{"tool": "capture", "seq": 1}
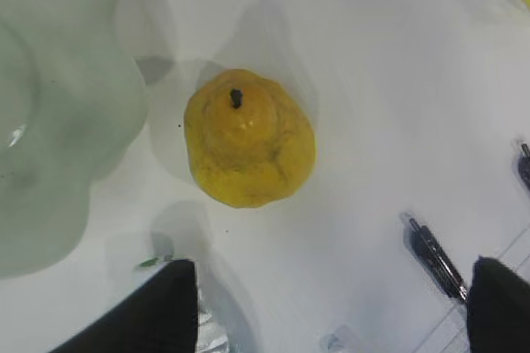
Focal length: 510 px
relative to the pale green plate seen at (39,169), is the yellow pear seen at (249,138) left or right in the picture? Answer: right
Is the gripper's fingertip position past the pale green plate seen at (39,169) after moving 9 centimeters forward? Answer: nope
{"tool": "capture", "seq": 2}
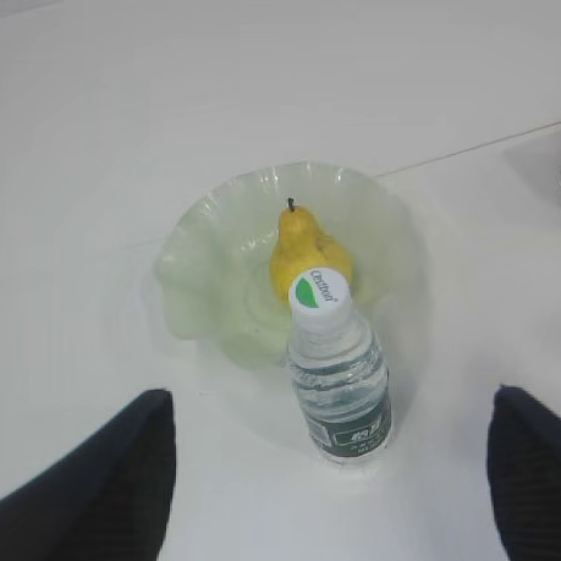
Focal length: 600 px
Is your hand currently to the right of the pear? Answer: yep
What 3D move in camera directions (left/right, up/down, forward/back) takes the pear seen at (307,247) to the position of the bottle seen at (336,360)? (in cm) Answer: right 1.9, then down 6.8, then back 14.5
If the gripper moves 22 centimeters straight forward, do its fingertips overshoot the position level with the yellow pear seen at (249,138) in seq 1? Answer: yep
